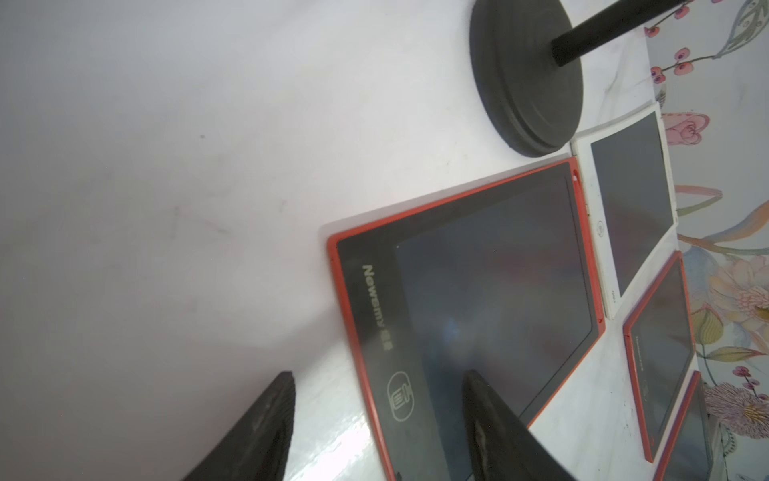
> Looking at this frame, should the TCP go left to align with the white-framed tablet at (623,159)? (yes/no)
No
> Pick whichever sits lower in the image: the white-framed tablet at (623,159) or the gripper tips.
The gripper tips
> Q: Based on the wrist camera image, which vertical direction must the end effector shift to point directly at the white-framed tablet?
Up
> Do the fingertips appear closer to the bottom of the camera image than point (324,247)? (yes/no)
Yes
